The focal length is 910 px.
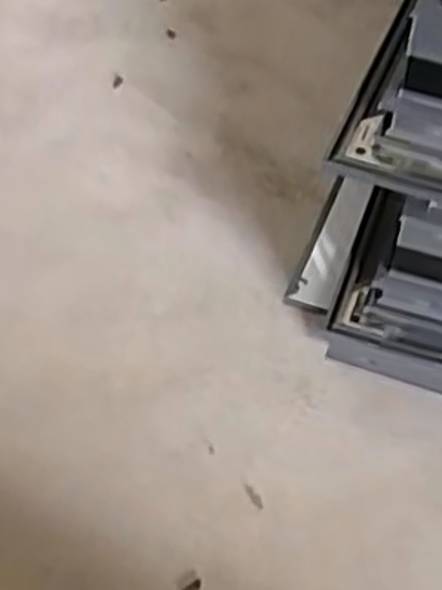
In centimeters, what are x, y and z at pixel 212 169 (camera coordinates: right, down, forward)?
(-0.6, -8.7, 63.5)

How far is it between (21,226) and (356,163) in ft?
0.917

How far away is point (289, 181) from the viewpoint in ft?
2.053

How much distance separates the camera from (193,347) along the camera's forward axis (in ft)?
1.772

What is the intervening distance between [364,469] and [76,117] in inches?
13.22

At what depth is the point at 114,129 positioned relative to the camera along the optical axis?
656 mm

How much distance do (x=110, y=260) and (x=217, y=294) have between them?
0.074 meters

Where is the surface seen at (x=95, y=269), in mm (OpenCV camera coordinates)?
(-79, -16, 578)

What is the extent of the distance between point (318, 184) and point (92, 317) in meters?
0.180

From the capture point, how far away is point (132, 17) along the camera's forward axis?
73.1 centimetres

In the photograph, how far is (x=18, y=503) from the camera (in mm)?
476

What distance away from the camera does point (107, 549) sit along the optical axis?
46.2 centimetres

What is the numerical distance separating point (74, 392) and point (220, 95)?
0.882 feet

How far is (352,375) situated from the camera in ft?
1.710

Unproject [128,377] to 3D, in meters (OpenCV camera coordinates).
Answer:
(-0.053, 0.048, 0.526)

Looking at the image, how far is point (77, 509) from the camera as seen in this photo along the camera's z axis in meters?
0.475

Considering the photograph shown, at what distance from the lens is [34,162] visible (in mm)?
638
